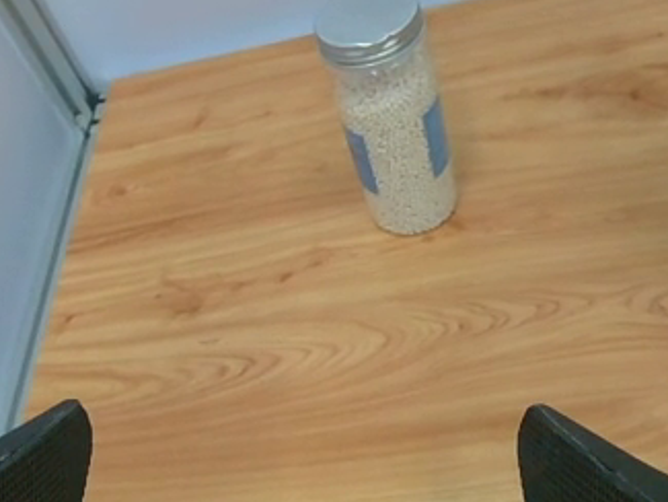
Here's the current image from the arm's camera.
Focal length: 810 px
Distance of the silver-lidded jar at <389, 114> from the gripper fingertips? Approx. 12.9 inches
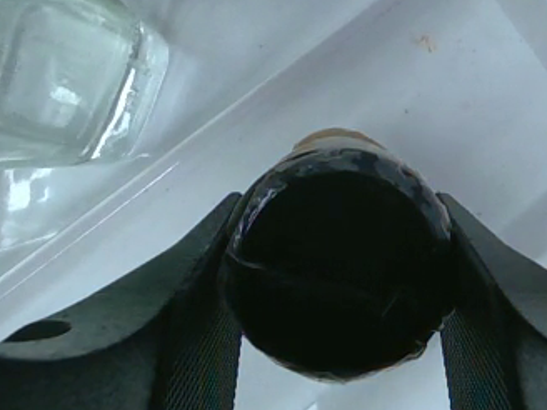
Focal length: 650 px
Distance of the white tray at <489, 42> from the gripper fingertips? Approx. 5.0 inches
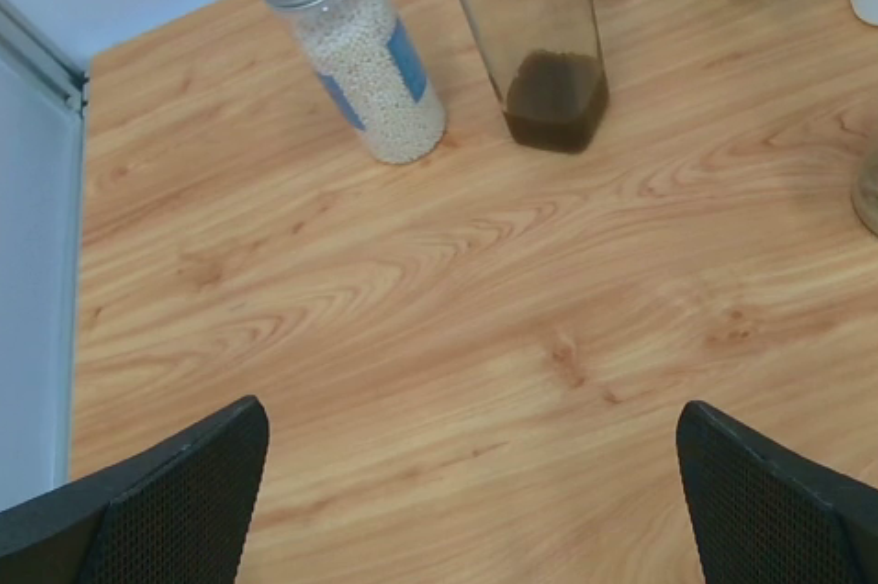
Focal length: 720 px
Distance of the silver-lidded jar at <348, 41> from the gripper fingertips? Approx. 11.7 inches
